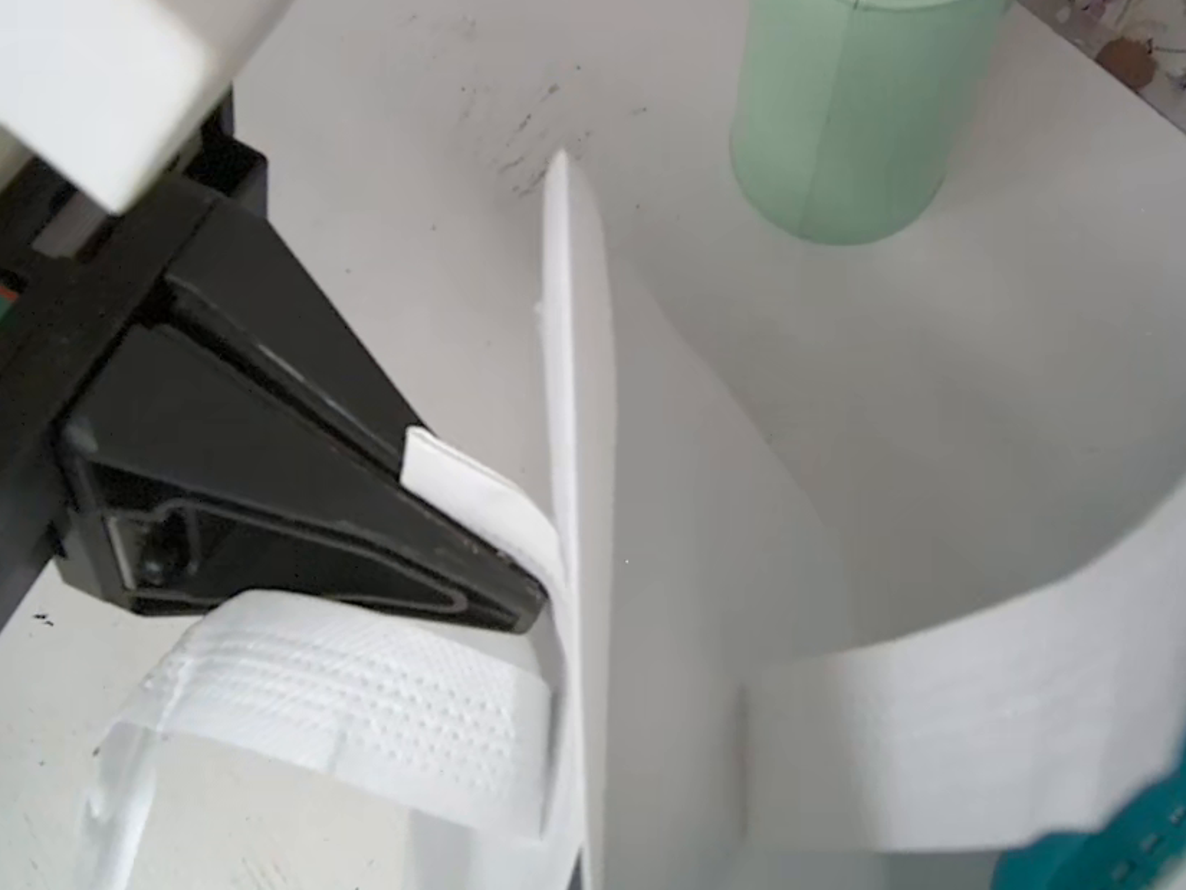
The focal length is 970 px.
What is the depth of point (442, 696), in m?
0.159
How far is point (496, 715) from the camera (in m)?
0.158
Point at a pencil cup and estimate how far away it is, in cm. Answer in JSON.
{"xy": [873, 26], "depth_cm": 34.8}
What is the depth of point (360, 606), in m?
0.180
